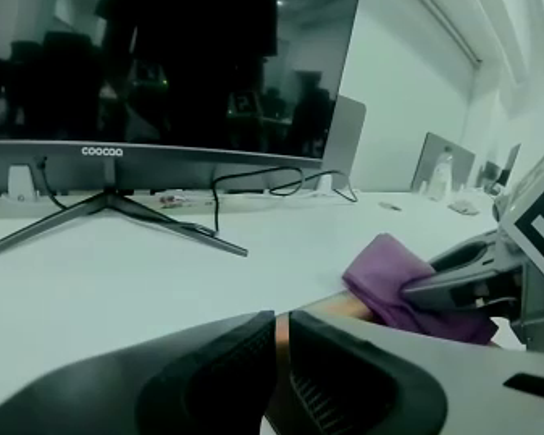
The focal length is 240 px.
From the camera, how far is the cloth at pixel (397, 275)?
around 0.236 m
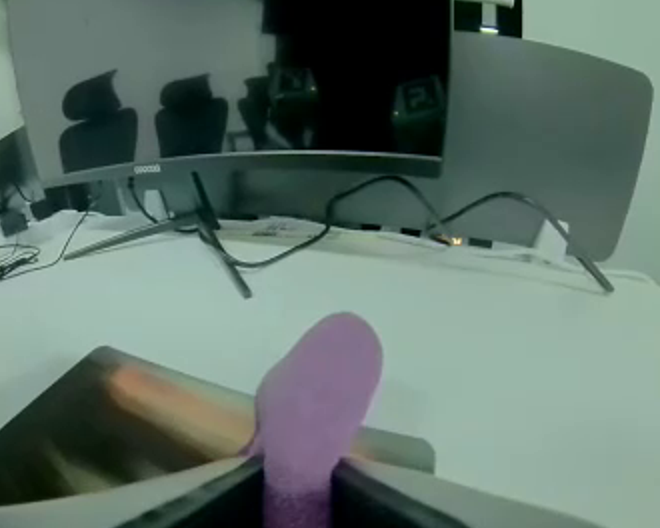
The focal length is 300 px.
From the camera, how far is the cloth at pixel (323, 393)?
around 0.099 m
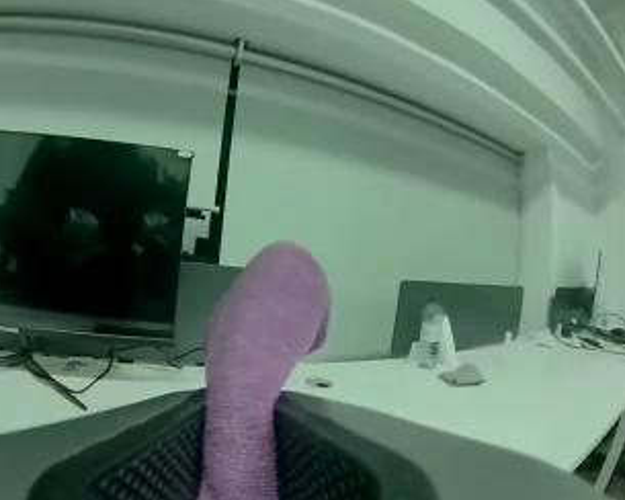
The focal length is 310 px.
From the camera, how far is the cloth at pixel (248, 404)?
around 0.097 m
